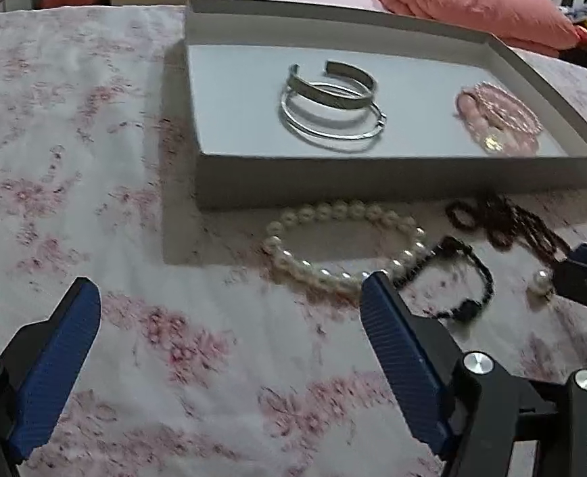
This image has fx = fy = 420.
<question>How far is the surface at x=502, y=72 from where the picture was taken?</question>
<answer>Around 37.7 cm.</answer>
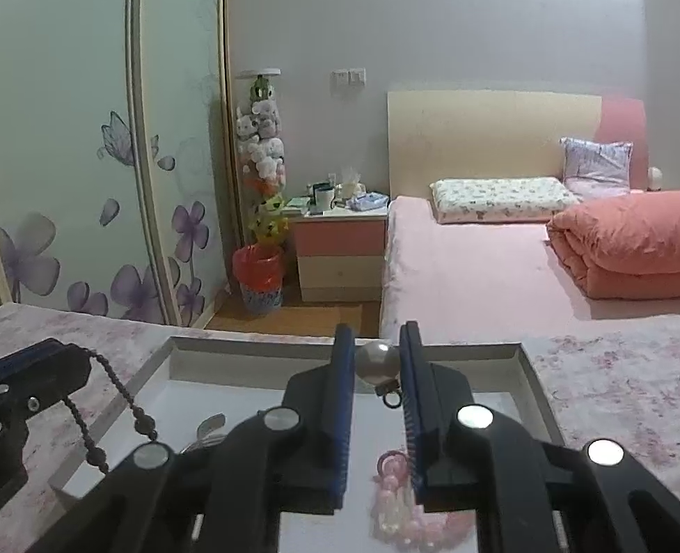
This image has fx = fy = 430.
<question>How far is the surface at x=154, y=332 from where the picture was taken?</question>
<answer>Around 48.0 cm.</answer>
